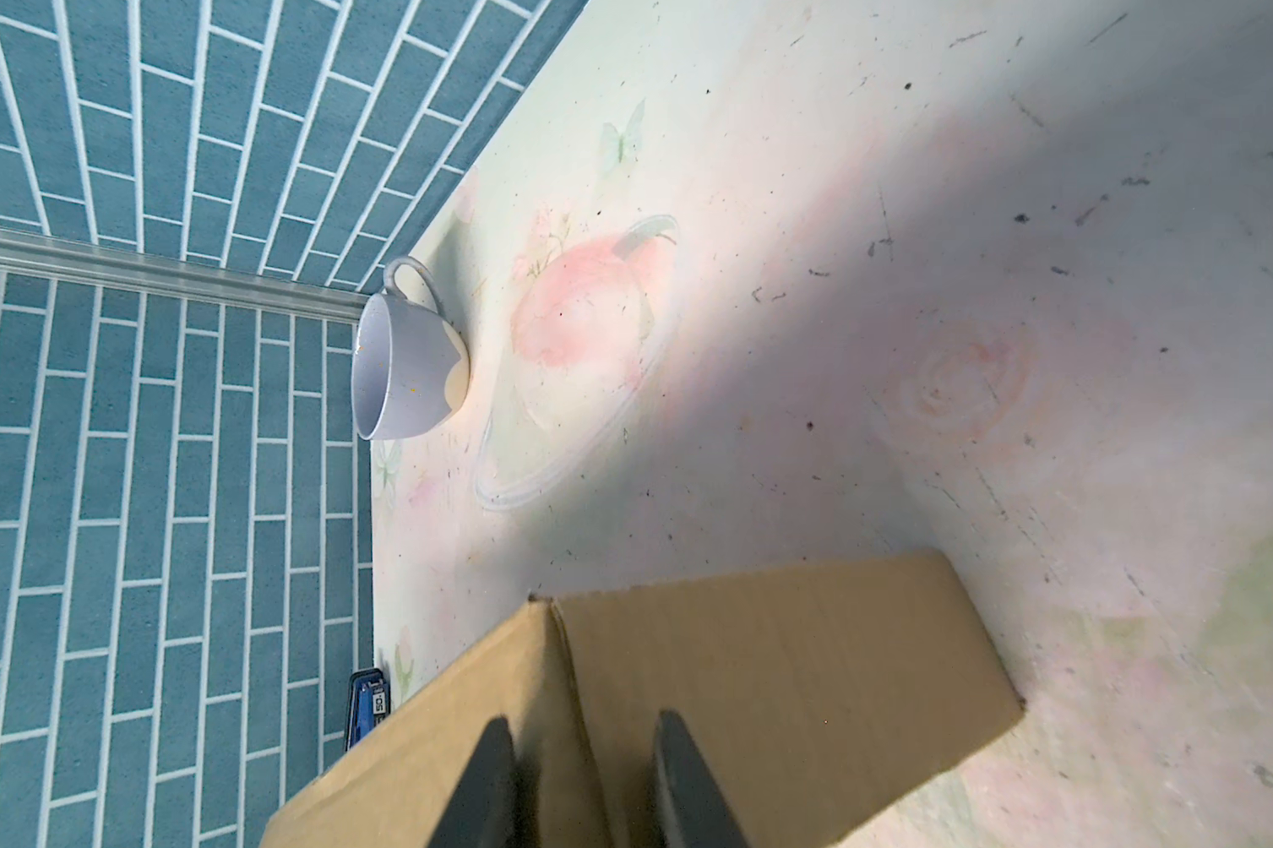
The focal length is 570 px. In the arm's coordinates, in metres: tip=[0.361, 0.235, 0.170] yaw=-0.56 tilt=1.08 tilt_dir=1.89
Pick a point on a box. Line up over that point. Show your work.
Box: pixel (830, 677)
Spot straight below the gripper: (862, 657)
Gap right in the image ≈ 0.006 m (as if seen from straight overhead; perspective puts the point's pixel left of the landing spot)
Gap up in the image ≈ 0.000 m
Image right, in the arm's axes = (cos(yaw), sin(yaw)) = (cos(-0.56), sin(-0.56)) = (0.847, -0.531)
Image up, in the arm's axes = (-sin(yaw), cos(yaw)) = (0.531, 0.847)
Move = gap right * image right + gap up * image up = 0.006 * (0.847, -0.531) + 0.000 * (0.531, 0.847) = (0.005, -0.003) m
Goal = tip + move = (0.361, 0.235) + (0.005, -0.003) = (0.366, 0.232) m
Distance to move = sqrt(0.005^2 + (-0.003)^2) = 0.006 m
Lined up already (within 0.02 m)? 0.006 < 0.02, so yes
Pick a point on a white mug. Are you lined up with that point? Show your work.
White mug: pixel (408, 371)
Spot straight below the gripper: (862, 657)
Gap right in the image ≈ -0.370 m
Gap up in the image ≈ 0.128 m
Image right, in the arm's axes = (cos(yaw), sin(yaw)) = (cos(-0.56), sin(-0.56)) = (0.847, -0.531)
Image up, in the arm's axes = (-sin(yaw), cos(yaw)) = (0.531, 0.847)
Move = gap right * image right + gap up * image up = -0.370 * (0.847, -0.531) + 0.128 * (0.531, 0.847) = (-0.245, 0.305) m
Goal = tip + move = (0.361, 0.235) + (-0.245, 0.305) = (0.116, 0.540) m
Distance to move = sqrt((-0.245)^2 + 0.305^2) = 0.391 m
Lined up (within 0.02 m)? 0.391 >= 0.02, so no
